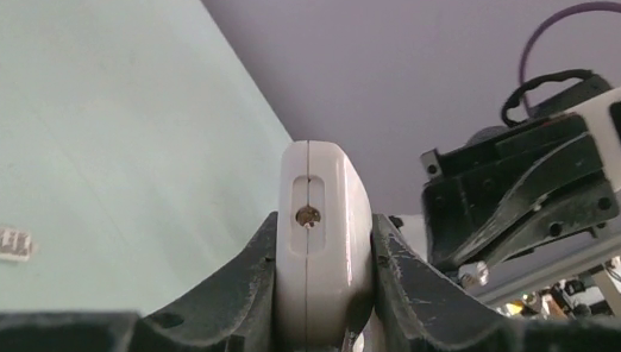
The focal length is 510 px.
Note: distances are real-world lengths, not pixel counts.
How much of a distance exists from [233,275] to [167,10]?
69.6 cm

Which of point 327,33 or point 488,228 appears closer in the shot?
point 488,228

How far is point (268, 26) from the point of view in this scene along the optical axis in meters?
0.852

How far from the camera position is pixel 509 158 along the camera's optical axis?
287mm

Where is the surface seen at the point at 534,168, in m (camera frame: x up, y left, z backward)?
(0.004, -0.119, -0.266)

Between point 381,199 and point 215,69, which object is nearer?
point 215,69

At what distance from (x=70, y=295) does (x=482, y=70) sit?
0.635 meters

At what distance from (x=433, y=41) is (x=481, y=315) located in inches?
29.89

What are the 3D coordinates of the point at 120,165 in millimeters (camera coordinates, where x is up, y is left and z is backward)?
(10, 180, -496)

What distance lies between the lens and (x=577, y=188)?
272mm

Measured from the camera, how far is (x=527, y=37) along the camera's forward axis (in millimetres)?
737

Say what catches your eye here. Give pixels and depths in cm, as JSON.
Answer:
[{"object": "remote control", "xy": [320, 231], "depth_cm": 10.5}, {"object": "table", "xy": [10, 51], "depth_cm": 45.4}]

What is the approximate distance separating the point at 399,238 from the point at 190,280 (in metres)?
0.410

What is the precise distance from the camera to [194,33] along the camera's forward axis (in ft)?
2.464

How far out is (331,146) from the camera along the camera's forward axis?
117 mm

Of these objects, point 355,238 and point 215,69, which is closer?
point 355,238

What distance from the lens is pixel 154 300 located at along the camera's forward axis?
44.9 cm

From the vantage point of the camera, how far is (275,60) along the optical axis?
0.863 m
